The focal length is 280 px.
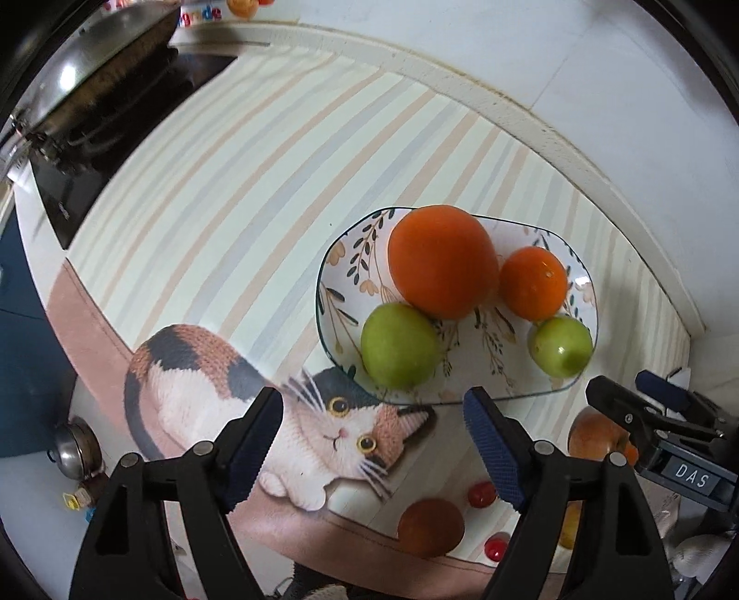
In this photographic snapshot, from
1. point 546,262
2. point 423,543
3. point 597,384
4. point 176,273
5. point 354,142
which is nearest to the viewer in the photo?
point 597,384

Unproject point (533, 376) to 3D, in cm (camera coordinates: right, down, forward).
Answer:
(14.6, 5.7, 22.1)

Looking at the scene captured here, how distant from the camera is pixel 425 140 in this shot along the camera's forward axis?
10.70 inches

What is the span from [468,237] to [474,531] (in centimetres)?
27.2

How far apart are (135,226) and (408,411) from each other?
34.6 centimetres

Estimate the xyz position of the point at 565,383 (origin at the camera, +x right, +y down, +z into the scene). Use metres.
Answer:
(0.180, 0.066, 0.213)

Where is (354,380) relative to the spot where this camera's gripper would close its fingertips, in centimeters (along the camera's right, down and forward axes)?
(-1.2, 1.2, 6.3)

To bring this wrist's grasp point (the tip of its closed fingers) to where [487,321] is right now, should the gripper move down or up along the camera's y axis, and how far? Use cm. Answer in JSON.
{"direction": "up", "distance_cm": 2.7}

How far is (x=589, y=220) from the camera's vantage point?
28.2 cm

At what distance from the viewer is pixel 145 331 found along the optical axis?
21.0cm

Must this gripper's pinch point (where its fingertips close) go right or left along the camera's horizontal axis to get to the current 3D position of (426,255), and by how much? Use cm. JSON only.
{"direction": "right", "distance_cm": 3.5}

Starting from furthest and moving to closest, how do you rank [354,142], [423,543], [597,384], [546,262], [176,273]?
[354,142], [176,273], [546,262], [423,543], [597,384]

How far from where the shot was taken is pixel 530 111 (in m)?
0.249

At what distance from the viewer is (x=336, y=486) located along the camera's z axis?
207 mm

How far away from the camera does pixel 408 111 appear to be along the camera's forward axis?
0.912ft

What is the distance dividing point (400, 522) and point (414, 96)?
466 millimetres

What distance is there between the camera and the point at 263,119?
259mm

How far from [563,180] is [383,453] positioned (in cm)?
39.5

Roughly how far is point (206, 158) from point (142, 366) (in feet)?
0.765

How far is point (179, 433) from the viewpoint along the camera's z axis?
0.198 m

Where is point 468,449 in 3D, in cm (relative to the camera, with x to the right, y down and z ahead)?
(8.6, 12.1, 22.2)

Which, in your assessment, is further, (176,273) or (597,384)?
(176,273)

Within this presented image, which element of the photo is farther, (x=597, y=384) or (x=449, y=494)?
(x=449, y=494)

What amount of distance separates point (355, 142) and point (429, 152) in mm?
81

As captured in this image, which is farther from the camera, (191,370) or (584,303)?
(584,303)

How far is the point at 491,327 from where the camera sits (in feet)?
0.770

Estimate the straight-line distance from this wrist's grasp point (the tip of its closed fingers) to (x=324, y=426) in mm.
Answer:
108
